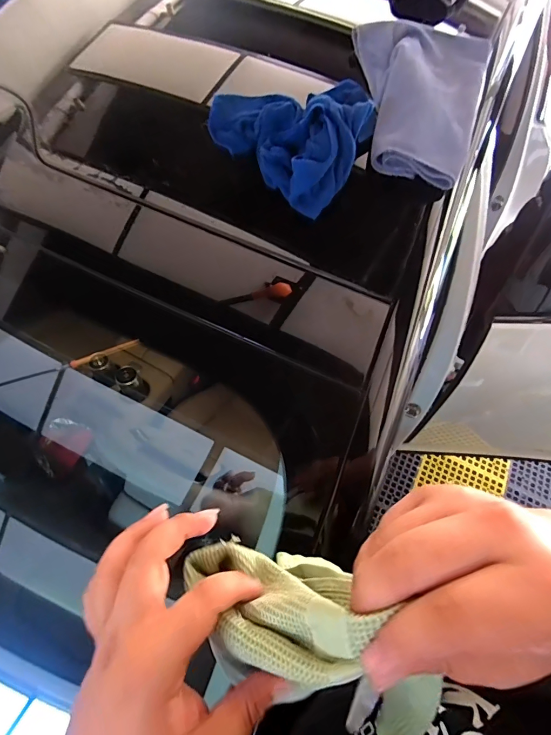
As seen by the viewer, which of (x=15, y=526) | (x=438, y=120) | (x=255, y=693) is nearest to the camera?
(x=255, y=693)

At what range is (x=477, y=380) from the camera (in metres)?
1.69

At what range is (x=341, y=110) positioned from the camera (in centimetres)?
43.3

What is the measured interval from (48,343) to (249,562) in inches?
60.04

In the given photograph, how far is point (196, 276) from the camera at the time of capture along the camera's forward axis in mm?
1064

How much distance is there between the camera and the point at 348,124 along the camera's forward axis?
0.43 m

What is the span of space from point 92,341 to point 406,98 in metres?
1.38

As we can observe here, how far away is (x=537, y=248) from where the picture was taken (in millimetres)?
1434

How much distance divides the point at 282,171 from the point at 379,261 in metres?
0.69

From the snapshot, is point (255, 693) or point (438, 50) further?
point (438, 50)

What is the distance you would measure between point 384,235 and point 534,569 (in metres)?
1.01

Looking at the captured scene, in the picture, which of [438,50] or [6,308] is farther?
[6,308]

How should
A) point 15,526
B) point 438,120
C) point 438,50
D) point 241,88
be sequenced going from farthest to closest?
point 241,88, point 15,526, point 438,50, point 438,120

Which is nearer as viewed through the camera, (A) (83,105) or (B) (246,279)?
(B) (246,279)

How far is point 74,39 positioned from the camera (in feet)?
6.25

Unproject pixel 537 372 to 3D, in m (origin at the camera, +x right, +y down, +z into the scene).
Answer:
(1.080, 0.019, 1.563)

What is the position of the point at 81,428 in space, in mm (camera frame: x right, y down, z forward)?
(-576, 182, 1126)

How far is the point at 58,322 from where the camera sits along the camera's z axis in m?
1.49

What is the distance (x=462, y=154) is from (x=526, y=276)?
134.5 centimetres

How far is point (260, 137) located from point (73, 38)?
2205 millimetres

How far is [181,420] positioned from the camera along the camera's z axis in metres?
1.41

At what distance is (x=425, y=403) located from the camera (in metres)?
1.22

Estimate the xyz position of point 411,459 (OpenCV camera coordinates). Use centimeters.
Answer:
(72.5, 48.9, 201.6)
